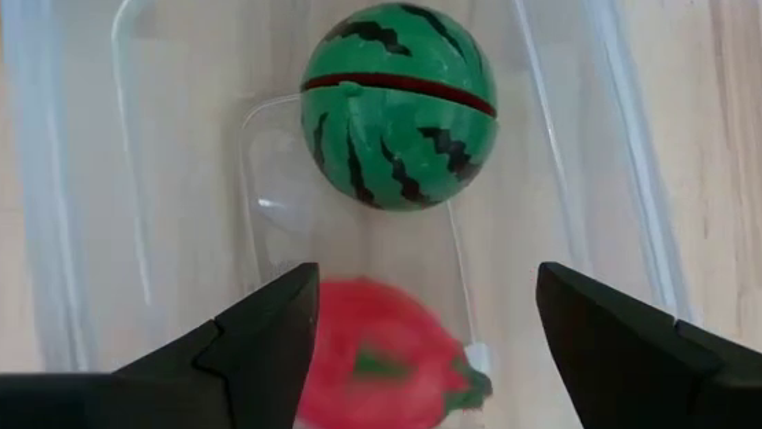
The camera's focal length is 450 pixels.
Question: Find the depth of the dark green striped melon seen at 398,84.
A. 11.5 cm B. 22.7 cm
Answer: A

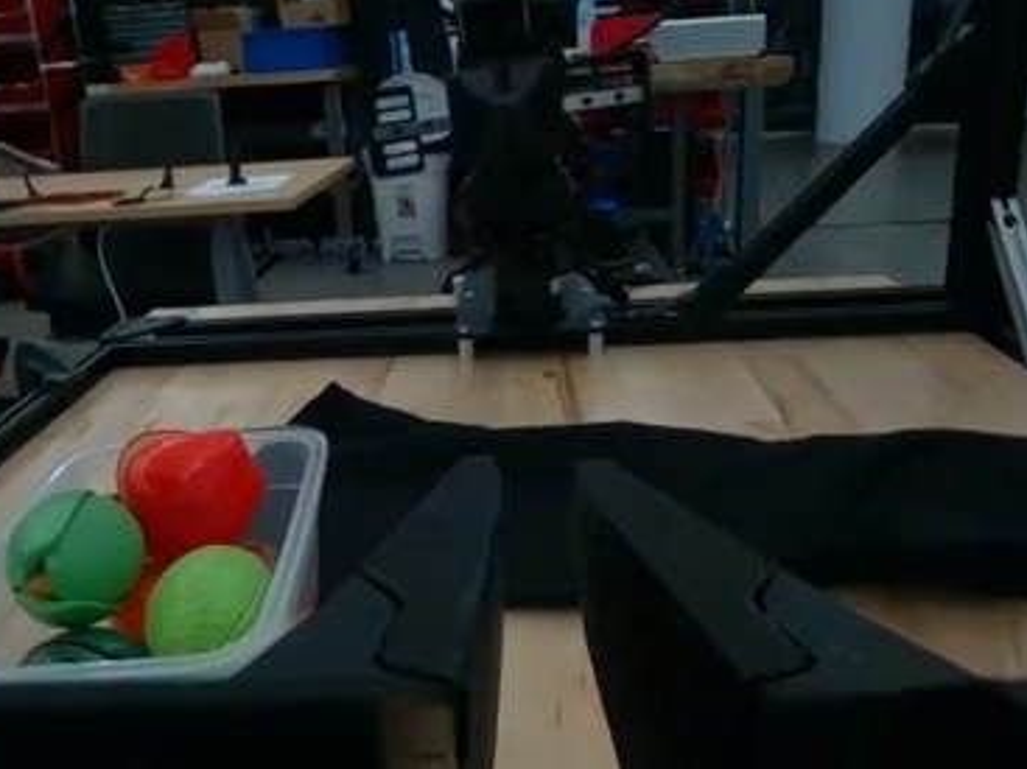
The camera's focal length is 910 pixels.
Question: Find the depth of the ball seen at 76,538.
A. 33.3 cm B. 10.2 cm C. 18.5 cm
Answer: A

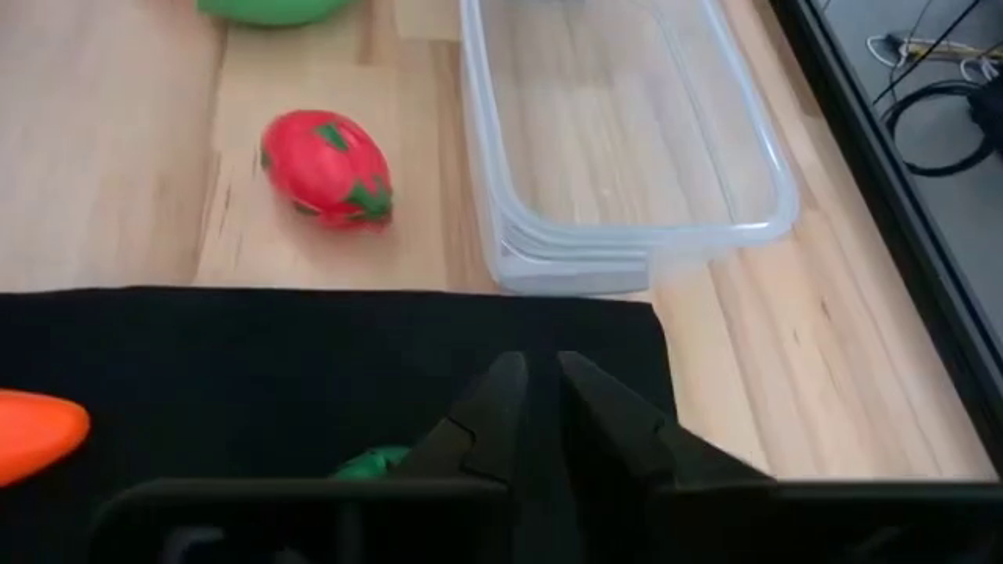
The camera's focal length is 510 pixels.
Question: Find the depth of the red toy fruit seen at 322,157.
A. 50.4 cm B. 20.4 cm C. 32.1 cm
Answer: B

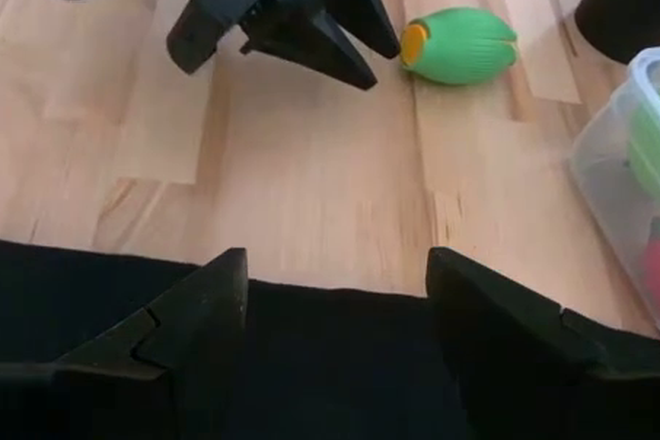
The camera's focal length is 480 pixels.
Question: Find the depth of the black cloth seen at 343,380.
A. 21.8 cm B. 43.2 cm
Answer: A

